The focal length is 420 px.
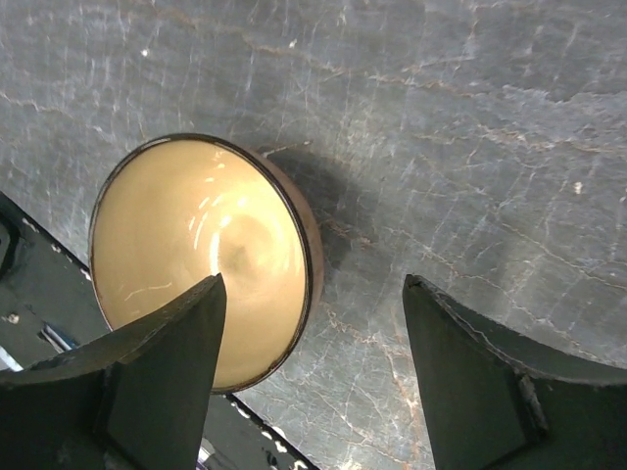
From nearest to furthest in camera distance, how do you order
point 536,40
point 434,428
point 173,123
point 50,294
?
point 434,428, point 536,40, point 173,123, point 50,294

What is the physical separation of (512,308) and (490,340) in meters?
0.148

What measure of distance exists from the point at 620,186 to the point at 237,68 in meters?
0.214

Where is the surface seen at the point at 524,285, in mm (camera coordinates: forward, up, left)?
(214, -26, -108)

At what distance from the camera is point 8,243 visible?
335 millimetres

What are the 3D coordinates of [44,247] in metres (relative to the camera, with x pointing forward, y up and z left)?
(0.334, -0.010, 0.212)

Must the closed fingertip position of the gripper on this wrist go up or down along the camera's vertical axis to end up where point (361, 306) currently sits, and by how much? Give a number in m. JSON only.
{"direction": "down", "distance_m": 0.025}

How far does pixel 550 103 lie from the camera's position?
0.658 feet

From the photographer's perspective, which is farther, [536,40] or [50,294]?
[50,294]

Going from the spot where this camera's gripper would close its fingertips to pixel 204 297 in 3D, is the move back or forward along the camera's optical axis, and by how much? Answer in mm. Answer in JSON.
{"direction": "back", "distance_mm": 29}

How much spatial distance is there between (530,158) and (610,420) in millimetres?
184

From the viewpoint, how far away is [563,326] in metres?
0.210

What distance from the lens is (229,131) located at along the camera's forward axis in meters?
0.264

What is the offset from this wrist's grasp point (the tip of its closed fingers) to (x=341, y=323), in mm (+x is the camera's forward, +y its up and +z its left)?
(104, -36, -17)

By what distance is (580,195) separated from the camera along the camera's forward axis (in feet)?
0.659

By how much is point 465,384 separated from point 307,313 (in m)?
0.108

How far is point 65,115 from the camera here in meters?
0.311

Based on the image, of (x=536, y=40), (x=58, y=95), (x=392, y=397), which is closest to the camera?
(x=536, y=40)

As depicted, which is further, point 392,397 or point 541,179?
point 392,397

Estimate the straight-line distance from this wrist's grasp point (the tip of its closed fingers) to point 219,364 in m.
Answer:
0.102

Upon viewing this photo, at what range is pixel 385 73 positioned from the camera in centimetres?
22.6

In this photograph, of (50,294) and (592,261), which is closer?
(592,261)

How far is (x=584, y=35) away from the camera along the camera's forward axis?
19.2cm

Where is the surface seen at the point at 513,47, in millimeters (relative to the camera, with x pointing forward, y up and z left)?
(203, 91, -97)

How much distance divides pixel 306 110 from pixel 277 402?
0.609 ft

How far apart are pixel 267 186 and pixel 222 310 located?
0.340 ft

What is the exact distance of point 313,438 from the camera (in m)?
0.270
